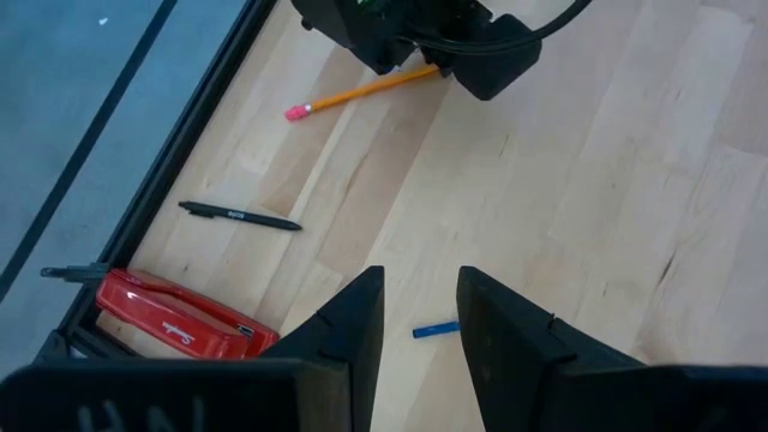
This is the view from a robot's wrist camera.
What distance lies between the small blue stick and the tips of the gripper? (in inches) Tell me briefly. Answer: Close to 9.8 inches.
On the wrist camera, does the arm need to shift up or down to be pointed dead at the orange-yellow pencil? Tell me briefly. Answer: Needs to go up.
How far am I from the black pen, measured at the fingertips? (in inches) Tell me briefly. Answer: Approximately 14.7 inches.
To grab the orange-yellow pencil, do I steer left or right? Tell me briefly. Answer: Left, I think.
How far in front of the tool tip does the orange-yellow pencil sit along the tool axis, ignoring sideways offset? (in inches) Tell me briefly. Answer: 13.4 inches or so.
